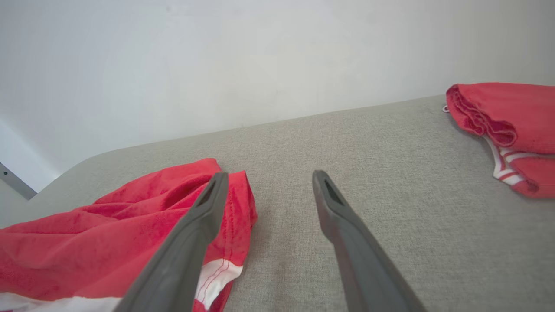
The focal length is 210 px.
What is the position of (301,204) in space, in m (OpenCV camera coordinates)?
(0.026, 0.033, 0.219)

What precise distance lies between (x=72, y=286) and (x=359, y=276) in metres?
0.241

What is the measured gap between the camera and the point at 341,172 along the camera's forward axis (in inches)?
9.45

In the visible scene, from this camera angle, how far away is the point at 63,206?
361 mm

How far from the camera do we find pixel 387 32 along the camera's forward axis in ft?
1.381

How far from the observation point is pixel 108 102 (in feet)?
2.128

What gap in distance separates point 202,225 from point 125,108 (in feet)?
2.458

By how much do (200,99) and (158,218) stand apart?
1.612 ft

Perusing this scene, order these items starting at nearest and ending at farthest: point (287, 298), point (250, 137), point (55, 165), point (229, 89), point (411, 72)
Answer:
point (287, 298), point (250, 137), point (411, 72), point (229, 89), point (55, 165)

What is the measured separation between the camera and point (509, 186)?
17.7cm

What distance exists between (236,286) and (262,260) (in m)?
0.029

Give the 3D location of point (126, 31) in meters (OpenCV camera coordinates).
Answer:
(-0.372, -0.349, 0.511)

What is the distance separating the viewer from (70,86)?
0.636 m

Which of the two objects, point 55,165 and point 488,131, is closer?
point 488,131

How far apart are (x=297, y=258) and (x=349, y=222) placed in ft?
0.371

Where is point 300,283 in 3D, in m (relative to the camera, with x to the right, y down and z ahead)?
(0.018, 0.086, 0.163)

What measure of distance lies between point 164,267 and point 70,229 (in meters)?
0.236

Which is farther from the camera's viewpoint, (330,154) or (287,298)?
(330,154)

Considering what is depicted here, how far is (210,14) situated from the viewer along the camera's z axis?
45.9 centimetres

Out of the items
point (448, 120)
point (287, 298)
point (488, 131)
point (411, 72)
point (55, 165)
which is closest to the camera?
point (287, 298)

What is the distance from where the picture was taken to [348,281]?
6.8 cm

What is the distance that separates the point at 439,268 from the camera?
14.6cm

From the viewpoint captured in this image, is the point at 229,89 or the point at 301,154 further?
the point at 229,89
